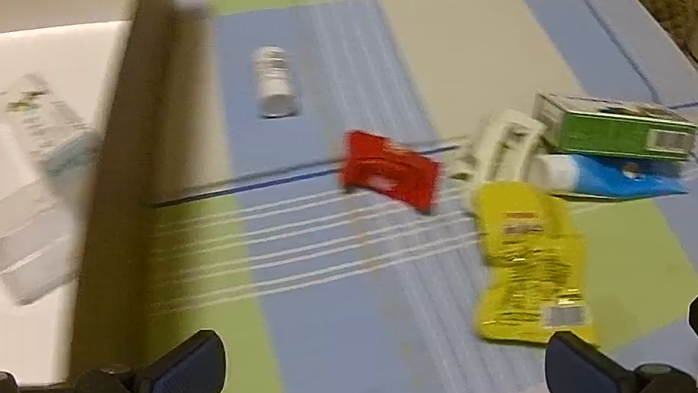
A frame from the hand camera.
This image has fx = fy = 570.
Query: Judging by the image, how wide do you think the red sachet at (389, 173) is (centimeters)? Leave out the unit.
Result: 3.2
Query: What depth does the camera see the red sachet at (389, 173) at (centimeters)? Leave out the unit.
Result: 35.2
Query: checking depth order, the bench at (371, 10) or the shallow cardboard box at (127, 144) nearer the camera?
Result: shallow cardboard box
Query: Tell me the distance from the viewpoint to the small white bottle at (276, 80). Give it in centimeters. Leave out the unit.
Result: 36.9
